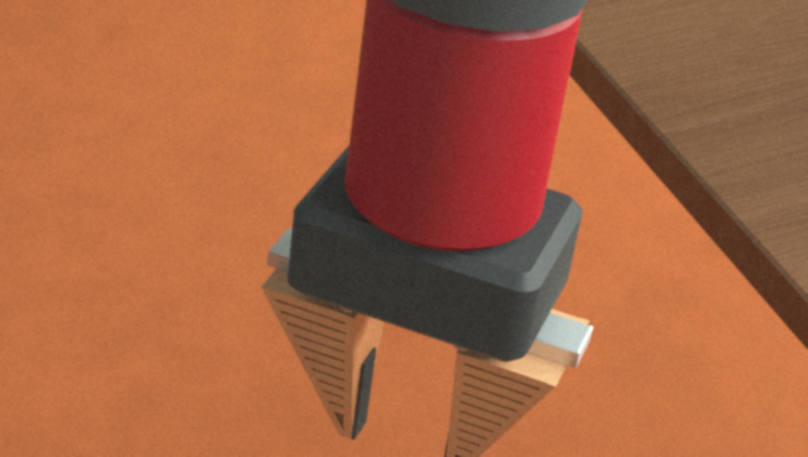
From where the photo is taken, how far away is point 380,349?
1.797m

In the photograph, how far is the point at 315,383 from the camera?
0.487 metres

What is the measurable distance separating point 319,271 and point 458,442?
7.3 centimetres

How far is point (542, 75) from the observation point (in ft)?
1.324

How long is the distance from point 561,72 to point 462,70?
0.096 feet

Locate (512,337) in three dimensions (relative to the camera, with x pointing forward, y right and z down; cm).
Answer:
(43.2, 2.9, 2.9)

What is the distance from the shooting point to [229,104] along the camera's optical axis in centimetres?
214.0

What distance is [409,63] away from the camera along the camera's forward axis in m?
0.400

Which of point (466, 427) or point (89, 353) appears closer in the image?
point (466, 427)

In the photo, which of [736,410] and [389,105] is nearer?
[389,105]

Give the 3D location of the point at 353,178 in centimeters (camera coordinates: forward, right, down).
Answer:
(43.4, -1.4, -1.3)

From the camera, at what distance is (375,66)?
0.410 m

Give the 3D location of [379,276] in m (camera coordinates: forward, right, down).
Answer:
(0.438, -0.006, 0.013)

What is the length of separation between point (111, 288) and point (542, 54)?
4.953ft

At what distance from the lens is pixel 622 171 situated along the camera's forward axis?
2054 mm

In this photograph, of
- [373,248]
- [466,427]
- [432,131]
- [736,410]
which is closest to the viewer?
[432,131]

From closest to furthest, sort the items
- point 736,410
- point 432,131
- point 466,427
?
point 432,131, point 466,427, point 736,410

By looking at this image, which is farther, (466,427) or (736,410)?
(736,410)

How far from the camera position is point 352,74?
7.215ft

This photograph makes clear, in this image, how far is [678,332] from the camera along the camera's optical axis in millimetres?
1832

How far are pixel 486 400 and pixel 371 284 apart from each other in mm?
51

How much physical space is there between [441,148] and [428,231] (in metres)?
0.025

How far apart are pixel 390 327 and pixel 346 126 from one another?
0.378 m
